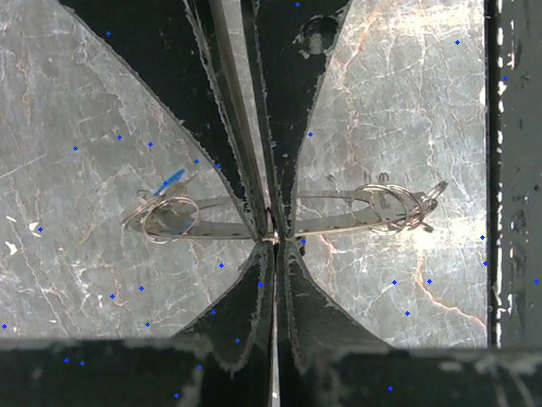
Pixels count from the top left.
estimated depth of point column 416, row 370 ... 3.1 cm
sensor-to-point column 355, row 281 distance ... 34.4 cm
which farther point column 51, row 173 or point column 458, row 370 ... point column 51, row 173
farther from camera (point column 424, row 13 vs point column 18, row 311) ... point column 18, row 311
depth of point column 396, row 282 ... 34.2 cm
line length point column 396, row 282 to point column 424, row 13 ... 18.7 cm
